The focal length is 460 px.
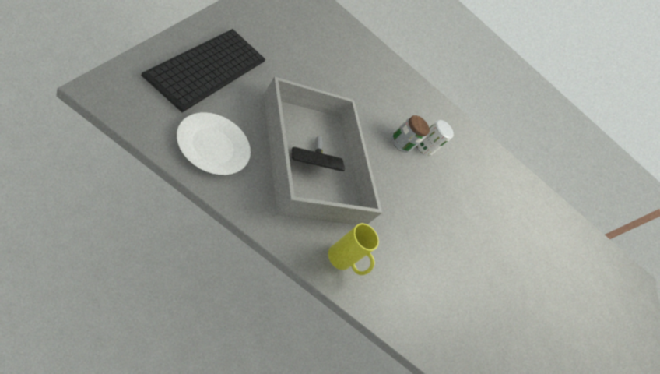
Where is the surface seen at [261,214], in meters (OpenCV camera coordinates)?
(-0.158, 0.064, 1.062)

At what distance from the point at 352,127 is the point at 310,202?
0.36 meters

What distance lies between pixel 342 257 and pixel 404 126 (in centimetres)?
54.6

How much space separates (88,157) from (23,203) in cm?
31.2

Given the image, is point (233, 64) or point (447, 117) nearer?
point (233, 64)

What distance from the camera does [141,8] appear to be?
2512 millimetres

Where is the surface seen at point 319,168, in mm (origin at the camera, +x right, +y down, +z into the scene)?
(-28, -49, 1235)

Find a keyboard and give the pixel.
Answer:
[203, 69]

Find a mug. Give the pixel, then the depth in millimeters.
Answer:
[352, 250], 1032 millimeters

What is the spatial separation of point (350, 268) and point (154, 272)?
1023 mm

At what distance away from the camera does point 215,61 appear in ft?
4.01

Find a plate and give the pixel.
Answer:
(213, 143)

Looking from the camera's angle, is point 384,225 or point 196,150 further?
point 384,225

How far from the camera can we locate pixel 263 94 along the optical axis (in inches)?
50.09

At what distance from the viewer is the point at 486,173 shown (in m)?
1.68

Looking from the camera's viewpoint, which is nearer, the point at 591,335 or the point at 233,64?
the point at 233,64

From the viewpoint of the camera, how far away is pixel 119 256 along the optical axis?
1767 mm

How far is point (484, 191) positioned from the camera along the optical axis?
5.280 ft

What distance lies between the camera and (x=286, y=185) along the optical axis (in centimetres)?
106.6

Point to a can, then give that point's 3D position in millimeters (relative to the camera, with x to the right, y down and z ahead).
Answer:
[435,138], at (339, -156, 1469)

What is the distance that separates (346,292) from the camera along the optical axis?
42.21 inches
